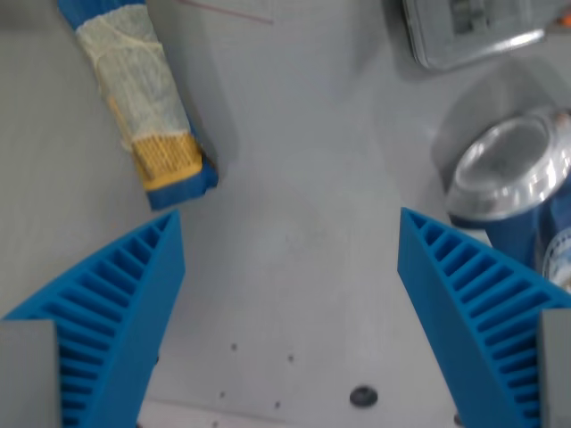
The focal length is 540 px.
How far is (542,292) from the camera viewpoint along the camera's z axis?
10.6 cm

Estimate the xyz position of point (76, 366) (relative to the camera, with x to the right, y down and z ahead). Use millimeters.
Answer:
(-37, 26, 95)

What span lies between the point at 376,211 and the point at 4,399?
0.235 m

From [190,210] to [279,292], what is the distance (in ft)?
0.235

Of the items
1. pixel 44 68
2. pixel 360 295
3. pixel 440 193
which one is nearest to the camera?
pixel 44 68

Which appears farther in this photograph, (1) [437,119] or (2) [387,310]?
(2) [387,310]

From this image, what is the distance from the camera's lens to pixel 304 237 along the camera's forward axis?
304 millimetres

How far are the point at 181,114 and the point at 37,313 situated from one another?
0.169 m

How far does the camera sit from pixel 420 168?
28.9cm

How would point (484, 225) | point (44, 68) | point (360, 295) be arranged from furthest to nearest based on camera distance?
point (360, 295) > point (44, 68) > point (484, 225)

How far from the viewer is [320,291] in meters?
0.318

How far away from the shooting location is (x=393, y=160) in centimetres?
28.7

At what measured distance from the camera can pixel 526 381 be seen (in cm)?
9.7

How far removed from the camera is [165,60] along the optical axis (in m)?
0.252

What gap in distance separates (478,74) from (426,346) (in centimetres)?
16.3

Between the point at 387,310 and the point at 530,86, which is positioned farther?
the point at 387,310

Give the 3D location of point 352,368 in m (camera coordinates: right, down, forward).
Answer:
(0.040, 0.094, 0.339)

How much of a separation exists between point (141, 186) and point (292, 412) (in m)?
0.175

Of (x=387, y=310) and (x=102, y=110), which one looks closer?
(x=102, y=110)

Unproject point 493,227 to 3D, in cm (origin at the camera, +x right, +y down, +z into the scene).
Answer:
(9.2, 0.4, 24.3)

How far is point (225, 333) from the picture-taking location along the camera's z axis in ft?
1.077

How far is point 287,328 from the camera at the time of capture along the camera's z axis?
12.90 inches

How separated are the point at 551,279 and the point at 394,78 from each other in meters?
0.132
